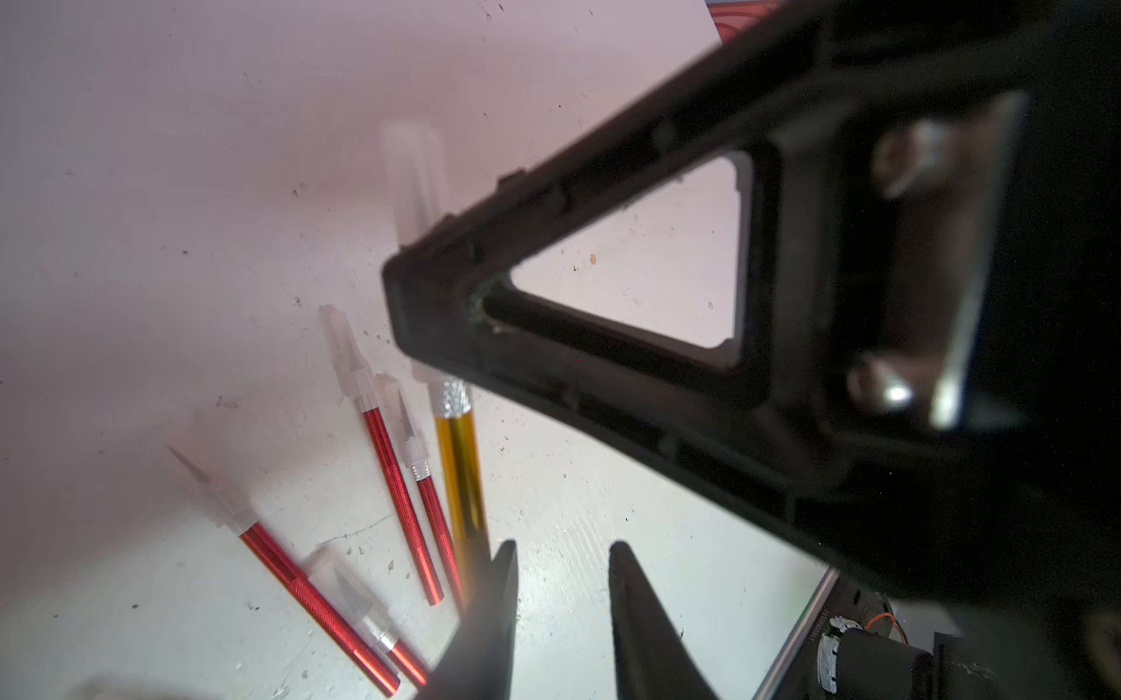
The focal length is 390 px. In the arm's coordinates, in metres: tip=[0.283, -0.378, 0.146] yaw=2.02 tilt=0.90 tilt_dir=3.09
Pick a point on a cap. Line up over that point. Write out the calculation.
Cap: at (216, 494)
Spot straight below the gripper: (434, 516)
Offset right in the image ≈ -0.088 m
Offset up in the image ≈ 0.013 m
Image right, in the arm's axes = (cos(yaw), sin(yaw)) = (cos(2.02), sin(2.02)) = (-0.434, 0.901)
Image up, in the arm's axes = (-sin(yaw), cos(yaw)) = (-0.901, -0.434)
Move = offset right · image right + offset up · image up = -0.088 · (-0.434, 0.901) + 0.013 · (-0.901, -0.434) = (0.026, -0.085) m
Target = tip + move = (0.283, -0.378) + (0.026, -0.085) = (0.309, -0.463) m
Distance to move = √(0.026² + (-0.085)²) = 0.089 m
Already lined up (within 0.02 m)? 0.089 ≥ 0.02, so no
